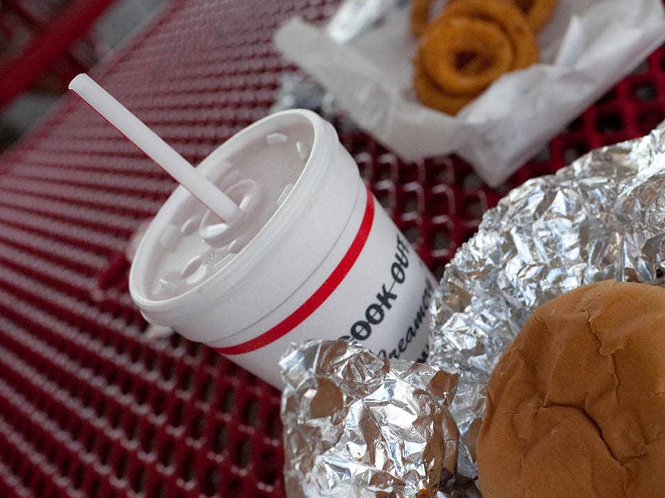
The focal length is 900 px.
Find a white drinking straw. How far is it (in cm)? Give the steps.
Pixel: (154, 147)
Edges: (74, 79), (233, 216)
Size in the image = √((233 - 74)² + (216 - 79)²) = 210 px
True size ≈ 8.1 cm
Depth = focal length · true size / size in the image = 900 · 8.1 / 210 = 34.7 cm
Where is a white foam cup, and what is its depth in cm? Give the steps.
Pixel: (282, 253)
Edges: (147, 232), (431, 276)
Size in the image = √((431 - 147)² + (276 - 232)²) = 287 px
True size ≈ 11.7 cm
Depth = focal length · true size / size in the image = 900 · 11.7 / 287 = 36.7 cm
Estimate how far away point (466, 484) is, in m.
0.37
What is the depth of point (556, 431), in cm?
32.0
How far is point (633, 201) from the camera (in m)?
0.38
